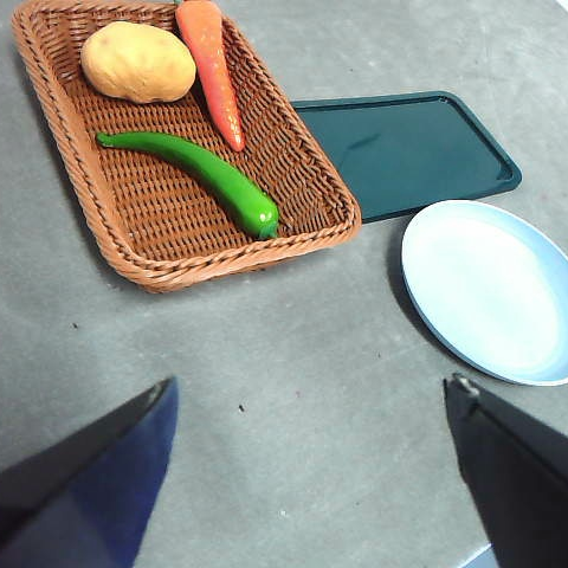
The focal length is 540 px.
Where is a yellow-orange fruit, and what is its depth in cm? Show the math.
Pixel: (137, 64)
Edge pixels: (129, 99), (147, 24)
Size in the image = √((147 − 129)² + (99 − 24)²) = 77 px
True size ≈ 6.3 cm
Distance = focal length × true size / size in the image = 540 × 6.3 / 77 = 44.2 cm
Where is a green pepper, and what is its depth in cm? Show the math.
Pixel: (198, 173)
Edge pixels: (129, 132), (279, 222)
Size in the image = √((279 − 129)² + (222 − 132)²) = 175 px
True size ≈ 14.4 cm
Distance = focal length × true size / size in the image = 540 × 14.4 / 175 = 44.4 cm
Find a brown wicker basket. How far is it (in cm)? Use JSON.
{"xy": [316, 178], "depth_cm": 44.1}
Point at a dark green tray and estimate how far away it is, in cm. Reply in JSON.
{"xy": [407, 147], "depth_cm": 59.6}
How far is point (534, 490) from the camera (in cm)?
9.1
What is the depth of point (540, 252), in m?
0.55
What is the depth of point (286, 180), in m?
0.46
